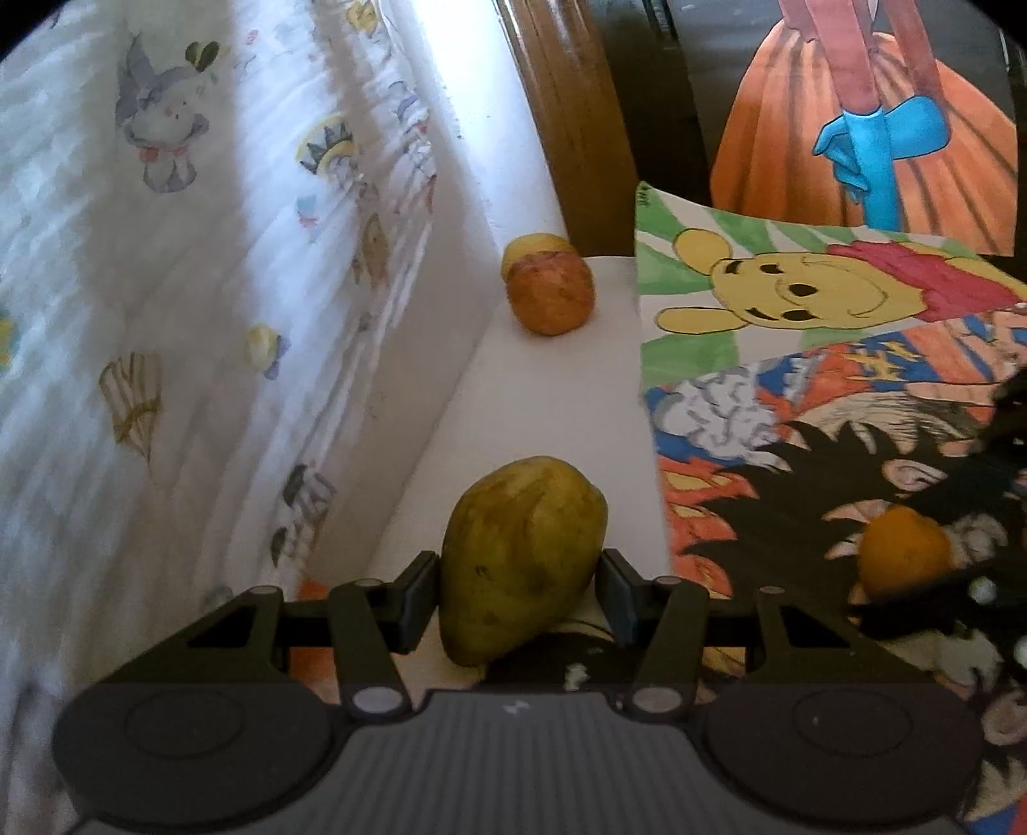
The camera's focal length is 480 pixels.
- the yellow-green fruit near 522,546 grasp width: 4.6cm
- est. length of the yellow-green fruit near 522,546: 6.8cm
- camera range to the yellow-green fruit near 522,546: 13.2cm
